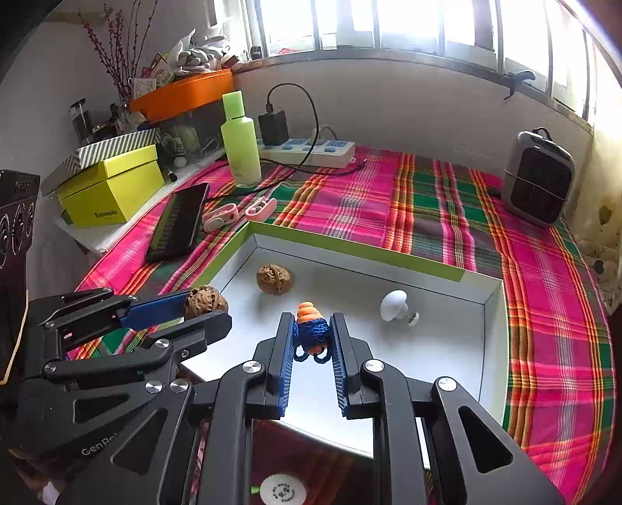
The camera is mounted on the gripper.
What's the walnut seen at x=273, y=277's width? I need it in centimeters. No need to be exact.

approx. 3 cm

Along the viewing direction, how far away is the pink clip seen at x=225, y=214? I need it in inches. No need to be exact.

approx. 11 in

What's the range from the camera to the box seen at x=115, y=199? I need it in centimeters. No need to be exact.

approx. 31 cm

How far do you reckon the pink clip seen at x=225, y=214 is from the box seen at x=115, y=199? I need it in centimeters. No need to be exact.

approx. 25 cm

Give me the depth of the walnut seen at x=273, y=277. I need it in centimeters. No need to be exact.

approx. 19 cm

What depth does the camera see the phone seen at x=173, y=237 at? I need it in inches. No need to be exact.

approx. 11 in

